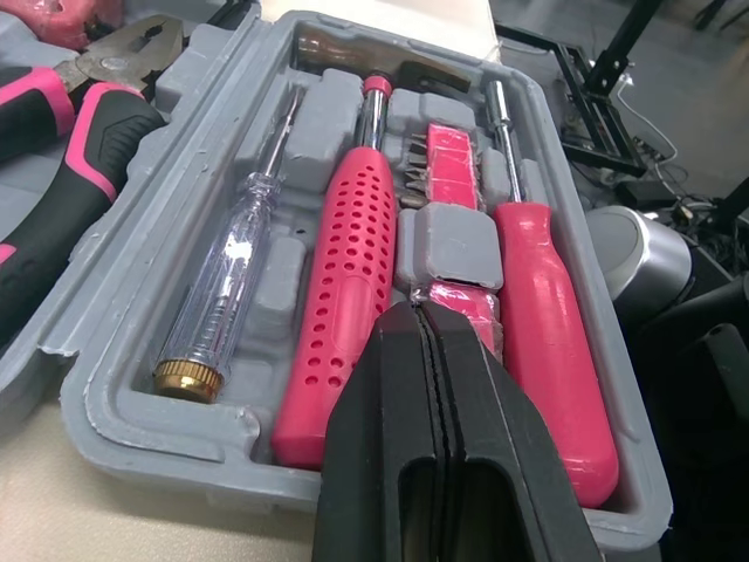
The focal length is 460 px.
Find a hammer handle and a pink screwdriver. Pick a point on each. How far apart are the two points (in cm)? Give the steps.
Hammer handle: pixel (344, 281), depth ≈ 10.9 cm
Pink screwdriver: pixel (549, 315), depth ≈ 11.6 cm
Gap across the image ≈ 5.1 cm
Depth gap = 11.6 - 10.9 = 0.7 cm
Distance = sqrt(gap across the image^2 + depth gap^2) = sqrt(5.1^2 + 0.7^2) = 5.1 cm
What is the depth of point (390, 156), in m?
0.154
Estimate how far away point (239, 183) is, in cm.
13.1
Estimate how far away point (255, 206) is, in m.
0.126
